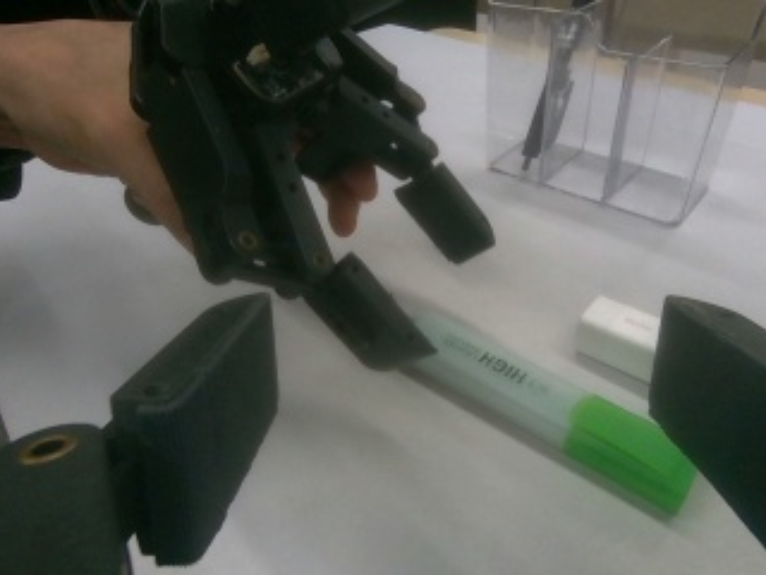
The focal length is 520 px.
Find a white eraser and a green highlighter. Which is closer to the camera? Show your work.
White eraser: at (618, 329), depth: about 20.1 cm
Green highlighter: at (604, 437), depth: about 17.2 cm
Comparison: 17.2 < 20.1
Closer to the camera: green highlighter
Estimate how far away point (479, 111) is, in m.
0.42
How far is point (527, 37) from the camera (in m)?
0.28
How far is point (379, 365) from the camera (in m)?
0.17
